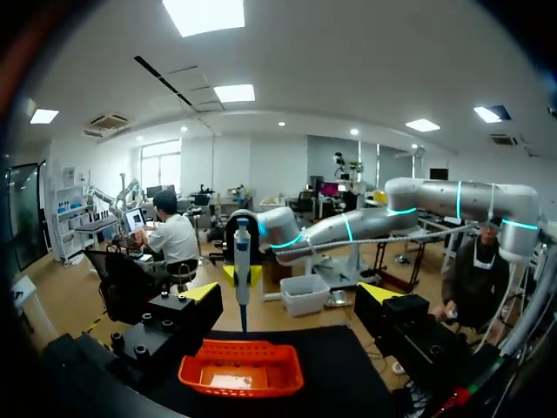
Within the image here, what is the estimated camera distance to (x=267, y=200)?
378.4cm

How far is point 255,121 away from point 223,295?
350.1cm

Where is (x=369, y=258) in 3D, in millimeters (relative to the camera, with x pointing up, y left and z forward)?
(-688, -1399, 2883)

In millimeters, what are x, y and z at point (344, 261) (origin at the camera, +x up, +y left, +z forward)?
(-623, -809, 2493)

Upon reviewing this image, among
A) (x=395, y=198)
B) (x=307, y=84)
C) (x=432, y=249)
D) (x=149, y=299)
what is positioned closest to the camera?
(x=395, y=198)

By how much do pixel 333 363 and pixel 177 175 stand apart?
578.9 centimetres

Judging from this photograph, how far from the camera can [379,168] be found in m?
5.365

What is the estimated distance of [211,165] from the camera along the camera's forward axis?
463.3 centimetres

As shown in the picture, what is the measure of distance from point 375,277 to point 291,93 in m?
2.935

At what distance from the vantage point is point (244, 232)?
270 mm

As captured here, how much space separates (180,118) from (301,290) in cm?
368.1

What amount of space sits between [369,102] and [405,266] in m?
2.788

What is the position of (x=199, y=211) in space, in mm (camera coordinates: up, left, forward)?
(93, 1231, 2403)

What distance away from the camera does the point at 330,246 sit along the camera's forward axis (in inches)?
19.57

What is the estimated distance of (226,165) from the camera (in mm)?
4699

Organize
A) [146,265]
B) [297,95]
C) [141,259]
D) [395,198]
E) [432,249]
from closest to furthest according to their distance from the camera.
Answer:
1. [395,198]
2. [146,265]
3. [141,259]
4. [297,95]
5. [432,249]

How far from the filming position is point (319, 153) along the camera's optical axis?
511.6 cm

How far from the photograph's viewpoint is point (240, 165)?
15.597ft

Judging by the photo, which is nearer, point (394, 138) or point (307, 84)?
point (307, 84)

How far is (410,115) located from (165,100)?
168.56 inches

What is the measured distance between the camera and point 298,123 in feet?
12.434

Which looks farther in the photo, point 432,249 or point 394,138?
point 394,138

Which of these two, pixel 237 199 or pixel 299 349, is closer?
pixel 299 349
